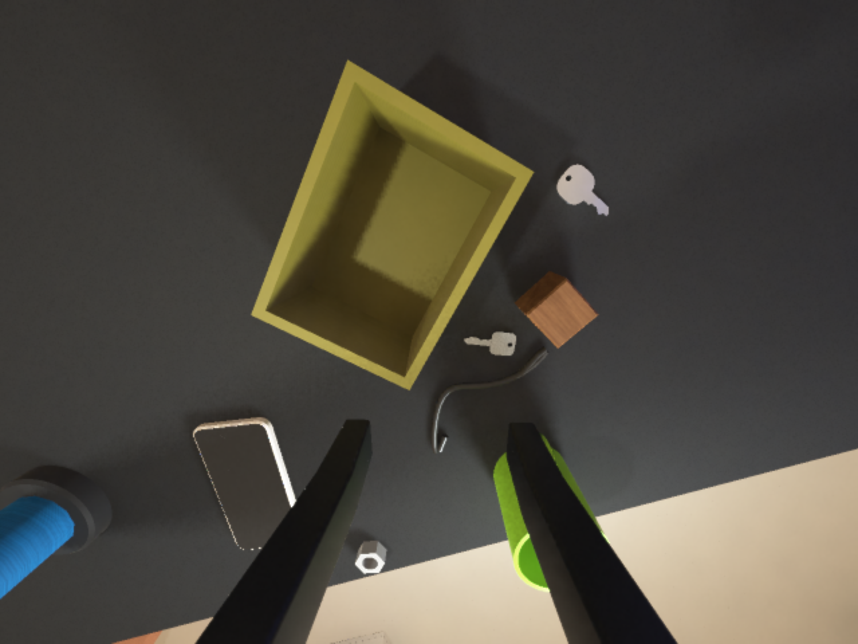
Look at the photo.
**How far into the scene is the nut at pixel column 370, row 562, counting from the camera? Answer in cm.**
32.8 cm.

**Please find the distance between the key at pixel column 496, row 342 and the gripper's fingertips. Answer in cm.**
14.9 cm.

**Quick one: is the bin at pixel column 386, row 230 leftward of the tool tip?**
Yes.

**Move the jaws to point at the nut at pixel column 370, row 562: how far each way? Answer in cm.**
6.7 cm left, then 25.4 cm down.

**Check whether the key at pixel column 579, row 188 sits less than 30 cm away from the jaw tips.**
Yes.

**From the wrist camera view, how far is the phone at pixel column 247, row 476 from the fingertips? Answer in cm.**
26.2 cm.

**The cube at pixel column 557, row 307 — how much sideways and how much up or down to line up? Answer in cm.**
7.9 cm right, then 2.1 cm up.

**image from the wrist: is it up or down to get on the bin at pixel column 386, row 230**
Up.

